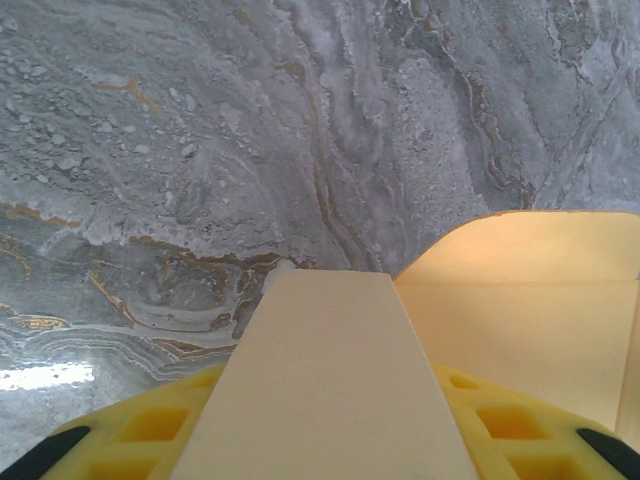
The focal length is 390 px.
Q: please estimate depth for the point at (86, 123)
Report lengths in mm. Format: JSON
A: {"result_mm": 126}
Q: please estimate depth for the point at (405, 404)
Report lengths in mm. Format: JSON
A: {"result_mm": 64}
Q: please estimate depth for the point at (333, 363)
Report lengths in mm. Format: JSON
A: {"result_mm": 75}
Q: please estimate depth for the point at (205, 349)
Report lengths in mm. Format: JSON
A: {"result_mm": 171}
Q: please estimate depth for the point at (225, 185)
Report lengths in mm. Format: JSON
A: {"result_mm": 157}
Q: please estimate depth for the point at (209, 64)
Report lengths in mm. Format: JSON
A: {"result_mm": 142}
